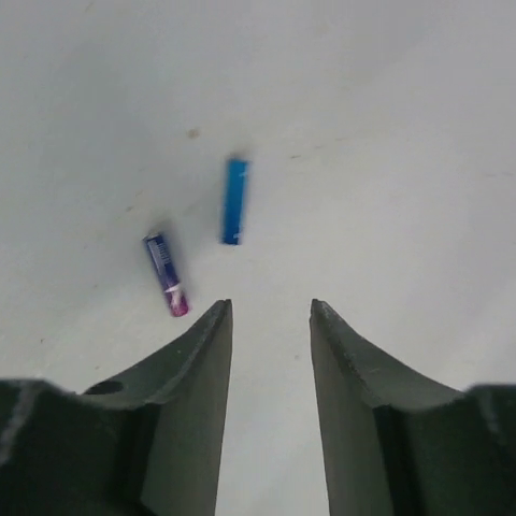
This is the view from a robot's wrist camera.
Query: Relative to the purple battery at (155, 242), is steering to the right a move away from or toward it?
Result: away from
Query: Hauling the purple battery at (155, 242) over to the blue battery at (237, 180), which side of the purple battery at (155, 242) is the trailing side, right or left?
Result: left
